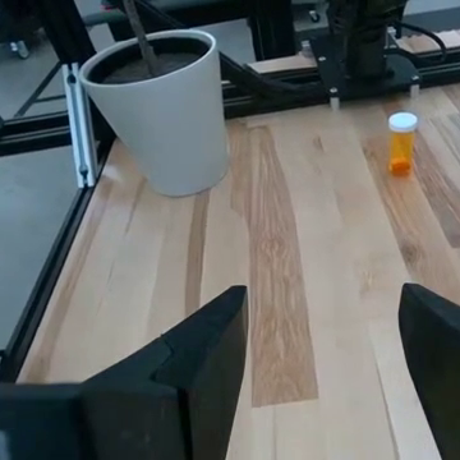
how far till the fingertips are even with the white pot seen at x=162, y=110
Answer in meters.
0.303m
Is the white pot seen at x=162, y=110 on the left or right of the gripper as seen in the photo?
Left
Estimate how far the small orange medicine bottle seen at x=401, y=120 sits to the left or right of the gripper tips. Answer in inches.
Right by 4.2in
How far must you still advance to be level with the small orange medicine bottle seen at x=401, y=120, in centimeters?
32.5cm
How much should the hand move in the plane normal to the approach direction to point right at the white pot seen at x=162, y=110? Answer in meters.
Left by 0.125m, up by 0.027m
